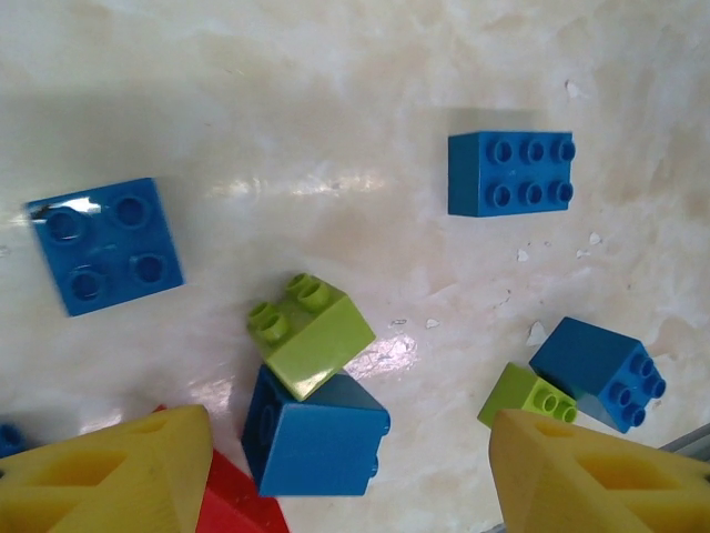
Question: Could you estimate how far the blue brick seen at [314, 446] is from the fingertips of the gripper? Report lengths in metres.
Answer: 0.052 metres

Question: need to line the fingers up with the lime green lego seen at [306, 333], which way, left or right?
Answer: Left

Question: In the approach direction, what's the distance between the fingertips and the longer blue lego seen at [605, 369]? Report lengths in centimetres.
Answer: 8.1 centimetres

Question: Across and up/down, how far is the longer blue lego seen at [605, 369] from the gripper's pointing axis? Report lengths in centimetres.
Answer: Right by 11.0 centimetres, down by 4.9 centimetres

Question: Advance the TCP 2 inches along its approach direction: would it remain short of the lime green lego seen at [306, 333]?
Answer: No

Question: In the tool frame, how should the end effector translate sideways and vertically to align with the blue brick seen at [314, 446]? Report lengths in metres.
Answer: Left by 0.012 metres, down by 0.040 metres

